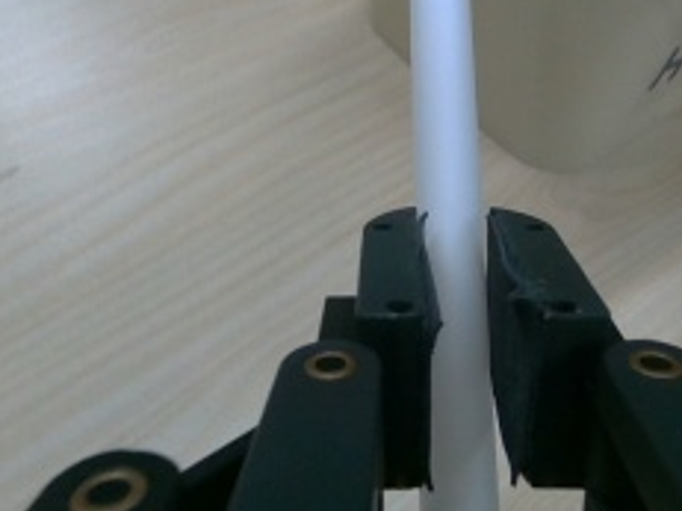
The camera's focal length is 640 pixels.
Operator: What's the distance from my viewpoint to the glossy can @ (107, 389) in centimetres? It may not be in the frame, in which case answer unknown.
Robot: unknown
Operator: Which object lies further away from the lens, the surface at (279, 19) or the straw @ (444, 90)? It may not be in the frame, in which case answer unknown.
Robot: the surface at (279, 19)
